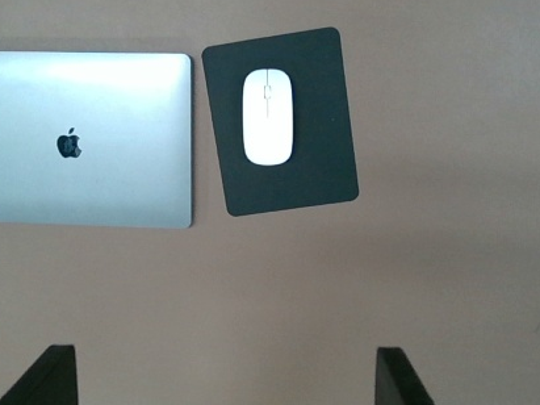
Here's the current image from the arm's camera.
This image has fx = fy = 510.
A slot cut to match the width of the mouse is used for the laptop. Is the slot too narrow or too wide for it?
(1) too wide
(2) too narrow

2

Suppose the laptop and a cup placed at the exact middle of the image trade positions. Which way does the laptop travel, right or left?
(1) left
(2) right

2

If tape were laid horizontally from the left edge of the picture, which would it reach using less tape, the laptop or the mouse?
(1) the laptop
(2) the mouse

1

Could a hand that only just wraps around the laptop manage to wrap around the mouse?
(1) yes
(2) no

1

